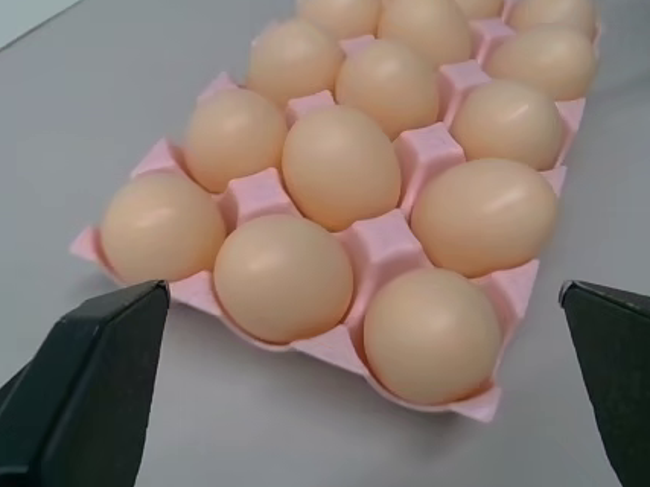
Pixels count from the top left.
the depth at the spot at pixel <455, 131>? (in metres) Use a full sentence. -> The distance between the lens and the spot at pixel <455, 131> is 0.217 metres.
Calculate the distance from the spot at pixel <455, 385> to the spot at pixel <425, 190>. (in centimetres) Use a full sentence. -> The Euclidean distance from the spot at pixel <455, 385> to the spot at pixel <425, 190> measures 6.9 centimetres.
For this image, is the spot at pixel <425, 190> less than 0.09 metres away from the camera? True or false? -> false
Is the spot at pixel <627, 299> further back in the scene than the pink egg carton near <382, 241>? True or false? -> false
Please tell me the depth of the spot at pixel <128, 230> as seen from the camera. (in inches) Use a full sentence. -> The range from the camera to the spot at pixel <128, 230> is 6.9 inches.
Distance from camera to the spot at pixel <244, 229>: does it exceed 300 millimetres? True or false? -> false
